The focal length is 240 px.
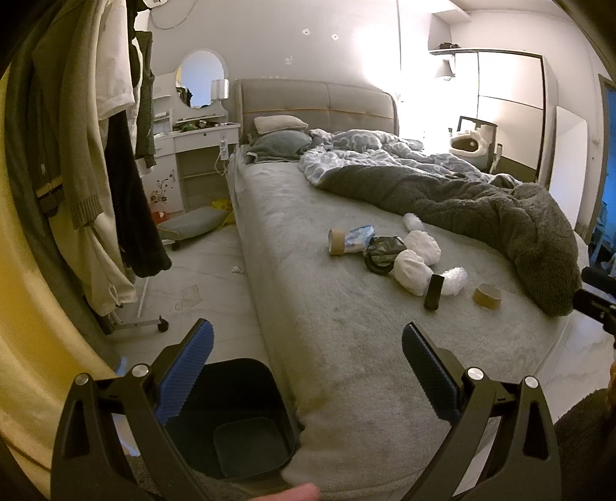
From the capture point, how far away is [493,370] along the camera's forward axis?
18.2 cm

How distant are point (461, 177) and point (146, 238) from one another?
140.8 centimetres

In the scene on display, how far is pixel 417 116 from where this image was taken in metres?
2.060

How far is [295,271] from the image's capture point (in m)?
0.393

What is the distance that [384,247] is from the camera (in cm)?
38.6

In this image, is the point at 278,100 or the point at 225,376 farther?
the point at 278,100

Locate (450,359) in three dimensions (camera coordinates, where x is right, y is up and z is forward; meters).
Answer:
(0.055, -0.040, 0.072)

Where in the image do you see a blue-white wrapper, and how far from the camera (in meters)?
[360, 238], 0.383 meters

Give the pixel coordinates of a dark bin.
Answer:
(246, 432)

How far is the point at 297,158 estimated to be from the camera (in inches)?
49.18

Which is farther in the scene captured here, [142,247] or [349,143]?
[349,143]

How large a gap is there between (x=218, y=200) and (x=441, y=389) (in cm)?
184.7

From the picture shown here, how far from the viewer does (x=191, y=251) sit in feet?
4.047

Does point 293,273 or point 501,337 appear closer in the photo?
point 501,337

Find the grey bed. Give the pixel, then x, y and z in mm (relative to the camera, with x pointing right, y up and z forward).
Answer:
(327, 328), at (27, -90, 282)

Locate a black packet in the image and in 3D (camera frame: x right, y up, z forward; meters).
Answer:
[385,251], at (0.131, 0.007, 0.376)

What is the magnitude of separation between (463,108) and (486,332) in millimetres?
2548

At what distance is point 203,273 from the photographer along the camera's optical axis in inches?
42.00

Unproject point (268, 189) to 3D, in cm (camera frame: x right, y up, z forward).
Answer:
(-12.4, 21.8, 76.6)

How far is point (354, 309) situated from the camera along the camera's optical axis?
296mm

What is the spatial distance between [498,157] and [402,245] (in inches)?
82.46
